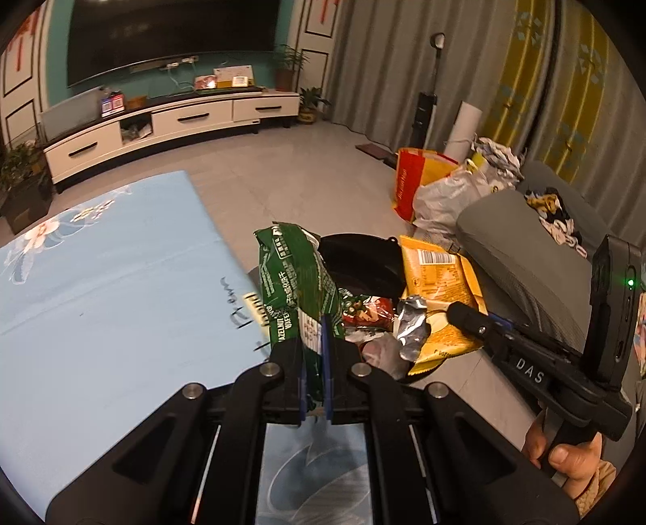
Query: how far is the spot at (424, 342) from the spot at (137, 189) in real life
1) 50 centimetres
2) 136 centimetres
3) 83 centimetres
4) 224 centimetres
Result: 1
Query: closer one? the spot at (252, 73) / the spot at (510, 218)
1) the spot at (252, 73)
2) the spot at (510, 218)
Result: 2
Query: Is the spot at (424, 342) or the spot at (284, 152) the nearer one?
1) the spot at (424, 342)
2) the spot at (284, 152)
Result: 1
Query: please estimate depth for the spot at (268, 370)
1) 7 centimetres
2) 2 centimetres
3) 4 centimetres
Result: 1
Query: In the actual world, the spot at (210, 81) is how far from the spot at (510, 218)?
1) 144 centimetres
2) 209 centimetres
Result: 2
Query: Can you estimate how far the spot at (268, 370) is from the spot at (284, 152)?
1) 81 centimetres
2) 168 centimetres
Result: 2
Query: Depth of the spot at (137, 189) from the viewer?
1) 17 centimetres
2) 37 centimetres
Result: 2
